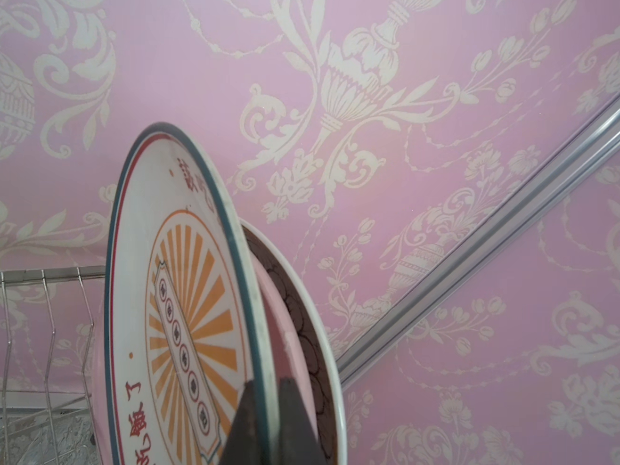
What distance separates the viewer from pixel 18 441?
376 millimetres

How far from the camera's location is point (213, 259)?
0.127 metres

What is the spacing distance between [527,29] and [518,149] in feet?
0.474

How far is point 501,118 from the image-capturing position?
1.295 feet

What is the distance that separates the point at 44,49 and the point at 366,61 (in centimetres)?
26.7

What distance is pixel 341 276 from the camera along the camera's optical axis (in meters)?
0.493

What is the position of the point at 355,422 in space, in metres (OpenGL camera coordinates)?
(0.081, -0.336, -0.637)

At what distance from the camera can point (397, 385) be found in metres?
0.593

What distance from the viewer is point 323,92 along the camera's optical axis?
30.2 centimetres

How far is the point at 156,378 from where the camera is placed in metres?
0.165

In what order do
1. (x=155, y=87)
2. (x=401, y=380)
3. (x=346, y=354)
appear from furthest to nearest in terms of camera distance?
1. (x=346, y=354)
2. (x=401, y=380)
3. (x=155, y=87)

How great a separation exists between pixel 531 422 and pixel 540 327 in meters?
0.110

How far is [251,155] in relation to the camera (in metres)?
0.318

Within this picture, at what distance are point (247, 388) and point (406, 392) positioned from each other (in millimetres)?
562

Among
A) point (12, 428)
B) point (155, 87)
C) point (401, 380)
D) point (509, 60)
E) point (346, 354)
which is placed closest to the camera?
point (155, 87)

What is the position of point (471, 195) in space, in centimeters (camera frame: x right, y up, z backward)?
(21.7, 4.9, -46.7)

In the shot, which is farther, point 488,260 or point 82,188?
point 488,260

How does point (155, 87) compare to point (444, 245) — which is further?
point (444, 245)

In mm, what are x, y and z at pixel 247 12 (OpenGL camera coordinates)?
(-51, 164, -240)

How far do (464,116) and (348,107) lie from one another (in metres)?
0.143

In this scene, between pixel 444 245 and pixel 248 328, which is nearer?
pixel 248 328

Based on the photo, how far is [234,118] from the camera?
11.36 inches

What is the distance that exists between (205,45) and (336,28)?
0.113 metres
